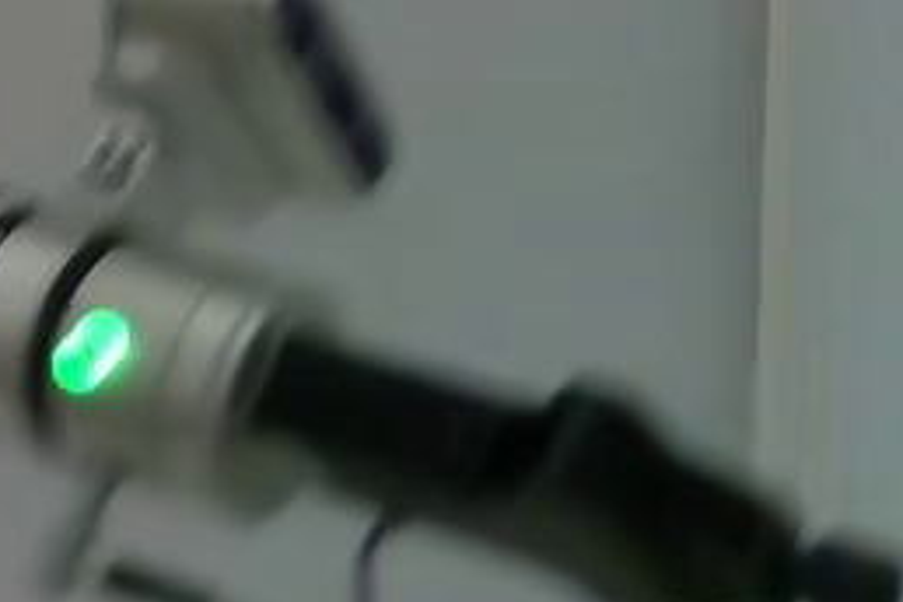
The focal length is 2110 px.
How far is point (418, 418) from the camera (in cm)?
43.5
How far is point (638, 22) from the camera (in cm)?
89.1
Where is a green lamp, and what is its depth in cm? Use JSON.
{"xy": [92, 351], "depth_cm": 44.0}
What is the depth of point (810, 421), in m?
0.909
